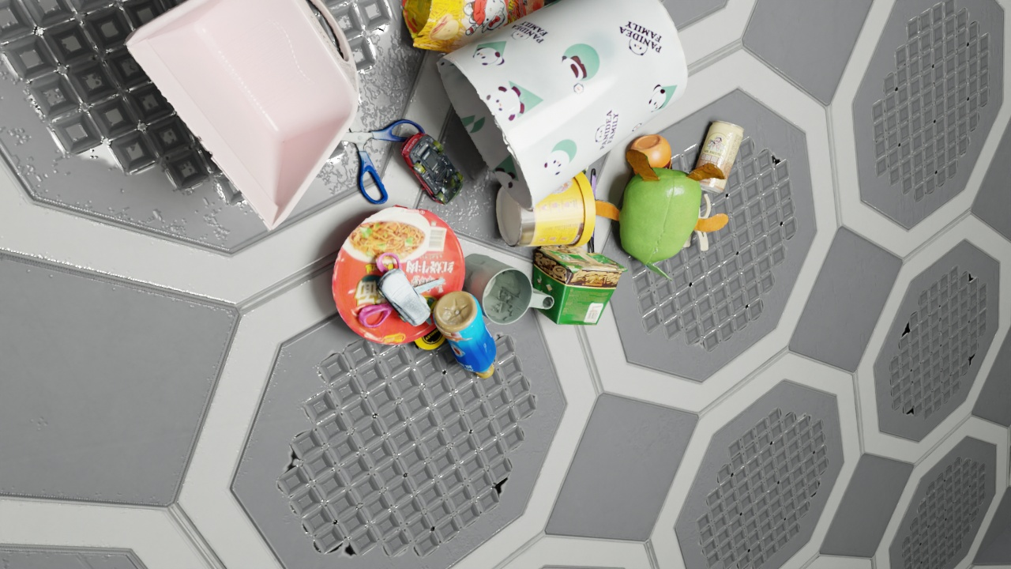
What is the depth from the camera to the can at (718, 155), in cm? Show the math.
Edge pixels: (729, 122), (705, 190)
Actual span parallel to the image plane ≈ 12.6 cm
Span in pixels = √((729 − 705)² + (190 − 122)²) = 72 px
Focal length ≈ 720 px
Distance = focal length × actual span ÷ span in pixels = 720 × 12.6 ÷ 72 = 126.0 cm
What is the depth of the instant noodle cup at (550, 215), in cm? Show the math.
Edge pixels: (495, 209), (595, 209)
Actual span parallel to the image plane ≈ 14.8 cm
Span in pixels = 595 − 495 = 100 px
Distance = focal length × actual span ÷ span in pixels = 720 × 14.8 ÷ 100 = 106.6 cm
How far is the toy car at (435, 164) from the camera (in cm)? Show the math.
Edge pixels: (410, 136), (453, 198)
Actual span parallel to the image plane ≈ 10.3 cm
Span in pixels = √((453 − 410)² + (198 − 136)²) = 75 px
Distance = focal length × actual span ÷ span in pixels = 720 × 10.3 ÷ 75 = 98.9 cm
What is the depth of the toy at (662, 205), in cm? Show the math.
Edge pixels: (625, 152), (728, 221)
Actual span parallel to the image plane ≈ 19.8 cm
Span in pixels = √((728 − 625)² + (221 − 152)²) = 124 px
Distance = focal length × actual span ÷ span in pixels = 720 × 19.8 ÷ 124 = 115.0 cm
